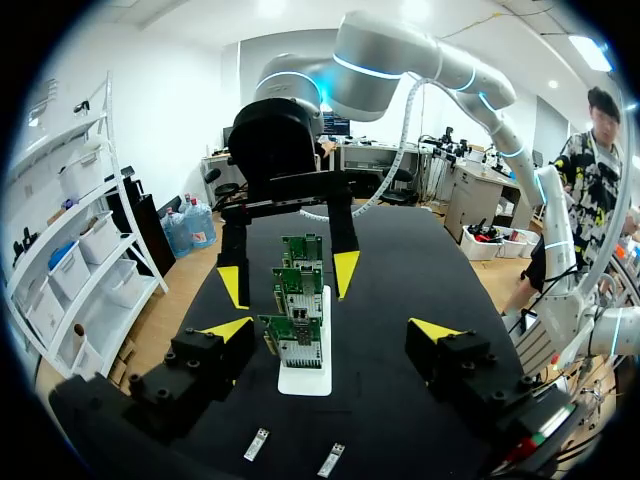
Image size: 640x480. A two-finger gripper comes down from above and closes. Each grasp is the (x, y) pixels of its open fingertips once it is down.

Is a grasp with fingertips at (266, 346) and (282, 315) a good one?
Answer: Yes

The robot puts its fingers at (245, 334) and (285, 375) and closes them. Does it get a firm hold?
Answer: No

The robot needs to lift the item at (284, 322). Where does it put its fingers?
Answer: [[257, 328], [327, 331]]

